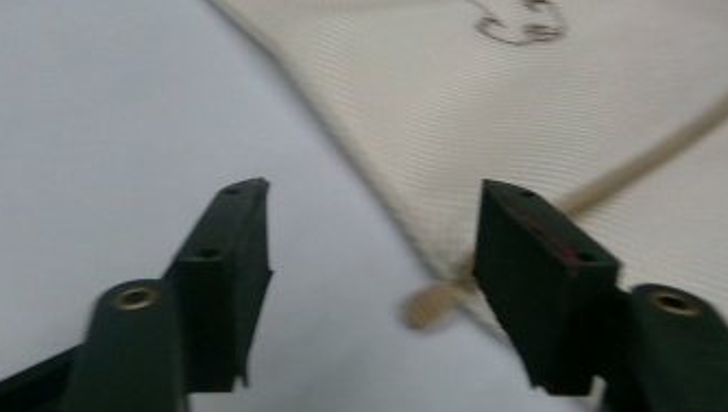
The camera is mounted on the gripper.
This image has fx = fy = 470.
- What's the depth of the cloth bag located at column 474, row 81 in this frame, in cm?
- around 24 cm
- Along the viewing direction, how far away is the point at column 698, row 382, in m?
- around 0.06 m
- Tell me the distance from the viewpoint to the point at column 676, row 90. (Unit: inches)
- around 11 in
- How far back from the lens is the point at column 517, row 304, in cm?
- around 9 cm
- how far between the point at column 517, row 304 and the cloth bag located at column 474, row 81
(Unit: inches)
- around 7 in
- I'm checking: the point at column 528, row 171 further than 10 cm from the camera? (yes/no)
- yes
